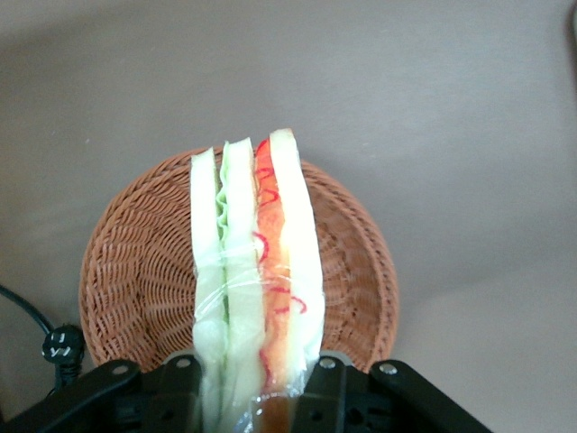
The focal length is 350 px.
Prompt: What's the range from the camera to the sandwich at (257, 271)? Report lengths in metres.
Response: 0.130 metres

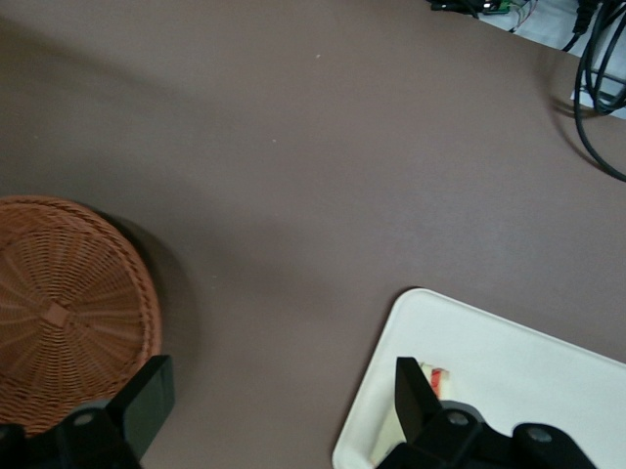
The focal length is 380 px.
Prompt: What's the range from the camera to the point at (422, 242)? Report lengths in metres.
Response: 0.462 metres

